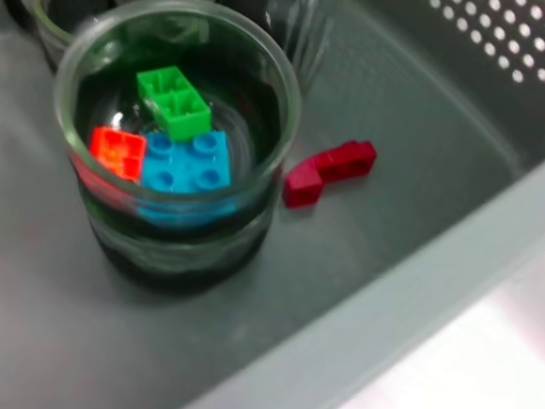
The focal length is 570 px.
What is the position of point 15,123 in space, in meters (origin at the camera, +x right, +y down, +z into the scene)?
(-0.124, -0.039, 0.279)

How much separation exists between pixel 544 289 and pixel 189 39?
0.196 metres

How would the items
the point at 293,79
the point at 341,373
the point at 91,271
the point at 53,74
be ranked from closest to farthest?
the point at 341,373 < the point at 293,79 < the point at 91,271 < the point at 53,74

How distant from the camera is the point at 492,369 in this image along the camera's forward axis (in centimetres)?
24.7

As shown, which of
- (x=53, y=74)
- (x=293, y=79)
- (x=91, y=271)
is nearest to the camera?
(x=293, y=79)

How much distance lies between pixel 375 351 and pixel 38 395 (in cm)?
17.6

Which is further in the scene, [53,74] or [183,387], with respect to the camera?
[53,74]

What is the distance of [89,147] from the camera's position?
19.9 cm

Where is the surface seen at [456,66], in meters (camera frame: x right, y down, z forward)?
(0.099, -0.075, 0.312)

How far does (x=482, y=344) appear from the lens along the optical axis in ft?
0.828

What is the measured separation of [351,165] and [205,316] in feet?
0.334

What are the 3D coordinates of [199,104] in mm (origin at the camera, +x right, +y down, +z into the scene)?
(-27, -37, 210)

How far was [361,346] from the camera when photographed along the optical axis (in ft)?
0.273

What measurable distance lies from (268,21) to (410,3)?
3.94 inches

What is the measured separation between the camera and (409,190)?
285 millimetres

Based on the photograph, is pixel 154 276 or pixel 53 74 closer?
pixel 154 276

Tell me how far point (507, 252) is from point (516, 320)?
0.613 ft

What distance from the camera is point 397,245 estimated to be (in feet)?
0.876

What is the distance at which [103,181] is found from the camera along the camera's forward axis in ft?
0.551

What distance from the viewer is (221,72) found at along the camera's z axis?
0.716 feet

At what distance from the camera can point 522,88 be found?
28.7 cm

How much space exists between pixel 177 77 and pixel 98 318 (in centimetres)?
10.2

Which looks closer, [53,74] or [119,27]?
[119,27]
